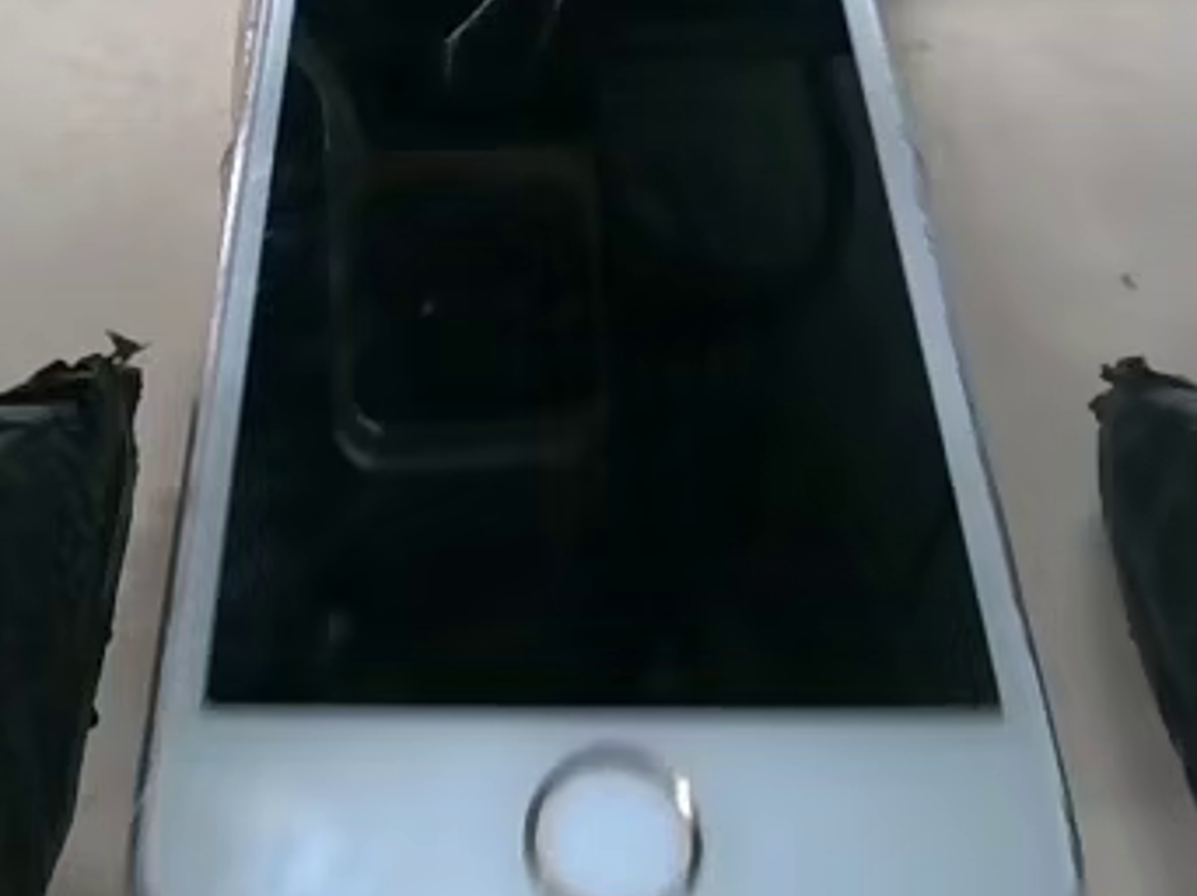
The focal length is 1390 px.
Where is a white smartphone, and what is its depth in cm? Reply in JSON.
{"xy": [603, 659], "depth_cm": 8.7}
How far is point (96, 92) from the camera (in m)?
0.13
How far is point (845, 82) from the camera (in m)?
0.12
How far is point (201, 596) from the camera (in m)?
0.09
